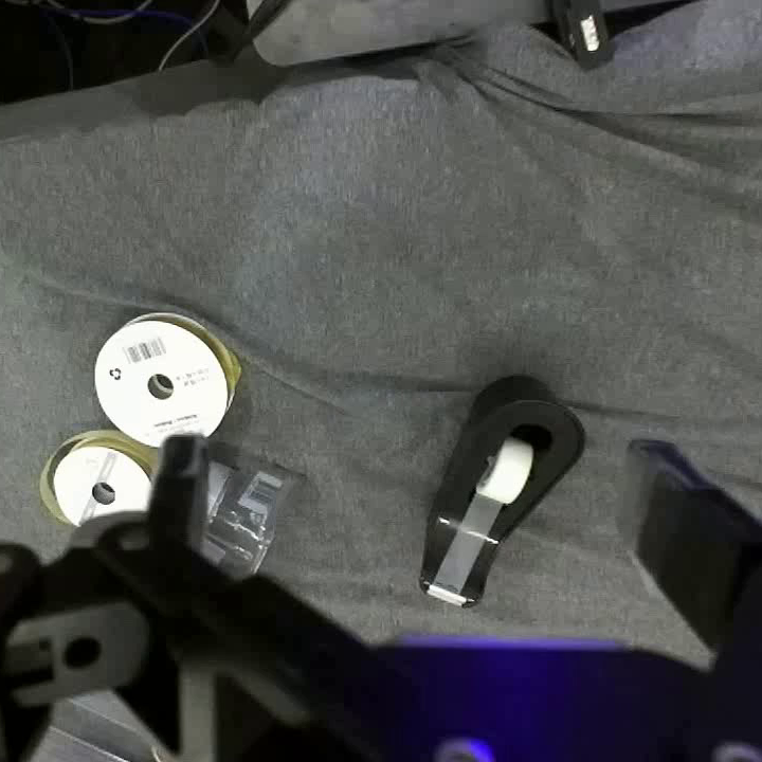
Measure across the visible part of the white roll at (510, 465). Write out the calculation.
Actual size ≈ 4.4 cm
Edge pixels: (494, 500), (523, 441)
Apparent size = √((523 - 494)² + (500 - 441)²) = 66 px
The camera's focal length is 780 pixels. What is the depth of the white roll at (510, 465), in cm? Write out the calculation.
Depth = focal length × actual size / apparent size = 780 × 4.4 / 66 = 52.0 cm
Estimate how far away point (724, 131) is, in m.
0.458
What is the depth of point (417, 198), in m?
0.502
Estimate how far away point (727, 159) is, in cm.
46.3
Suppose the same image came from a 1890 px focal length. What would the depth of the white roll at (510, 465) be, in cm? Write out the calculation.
Depth = focal length × actual size / apparent size = 1890 × 4.4 / 66 = 126.0 cm
